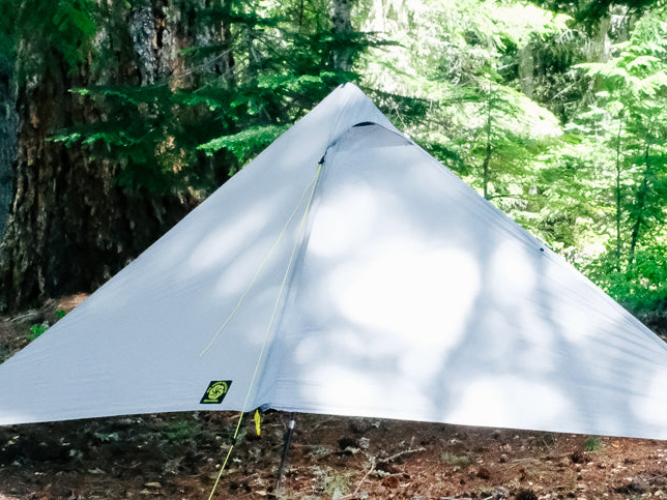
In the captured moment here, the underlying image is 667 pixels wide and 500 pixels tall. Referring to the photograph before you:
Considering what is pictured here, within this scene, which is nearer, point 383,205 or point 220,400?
point 220,400

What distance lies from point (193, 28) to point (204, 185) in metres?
0.98

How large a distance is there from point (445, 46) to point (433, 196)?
9709 millimetres

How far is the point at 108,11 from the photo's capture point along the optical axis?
5852 millimetres

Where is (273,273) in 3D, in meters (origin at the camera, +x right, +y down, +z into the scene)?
(-0.21, 0.09, 3.90)

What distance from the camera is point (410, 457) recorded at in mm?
4632

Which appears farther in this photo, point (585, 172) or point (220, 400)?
point (585, 172)

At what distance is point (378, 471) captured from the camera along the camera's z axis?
4.45 m

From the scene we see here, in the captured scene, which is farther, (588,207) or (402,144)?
(588,207)

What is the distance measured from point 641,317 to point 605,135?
144 inches

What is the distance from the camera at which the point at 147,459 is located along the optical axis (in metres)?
4.67

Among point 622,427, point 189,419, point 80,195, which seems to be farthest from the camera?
point 80,195

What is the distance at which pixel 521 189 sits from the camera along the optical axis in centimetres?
1297

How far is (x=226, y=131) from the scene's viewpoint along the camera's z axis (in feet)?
20.0

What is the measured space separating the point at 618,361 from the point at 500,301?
1.64 feet

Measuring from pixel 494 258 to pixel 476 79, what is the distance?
8.03 m

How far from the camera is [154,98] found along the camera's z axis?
19.3 feet

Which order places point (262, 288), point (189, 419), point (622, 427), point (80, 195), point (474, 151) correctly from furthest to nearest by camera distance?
point (474, 151) → point (80, 195) → point (189, 419) → point (262, 288) → point (622, 427)

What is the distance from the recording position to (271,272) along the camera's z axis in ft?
12.8

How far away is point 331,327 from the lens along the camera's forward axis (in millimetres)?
3704

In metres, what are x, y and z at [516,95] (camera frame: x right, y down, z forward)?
(1.93, -1.62, 10.69)

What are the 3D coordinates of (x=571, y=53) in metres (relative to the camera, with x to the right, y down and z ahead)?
(3.73, -3.08, 15.80)

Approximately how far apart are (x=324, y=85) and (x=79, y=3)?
1.29 metres
